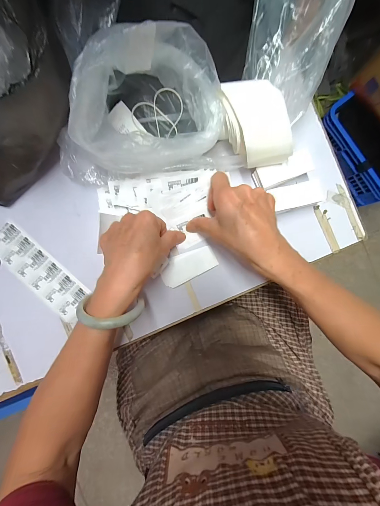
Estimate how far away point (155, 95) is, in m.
0.210
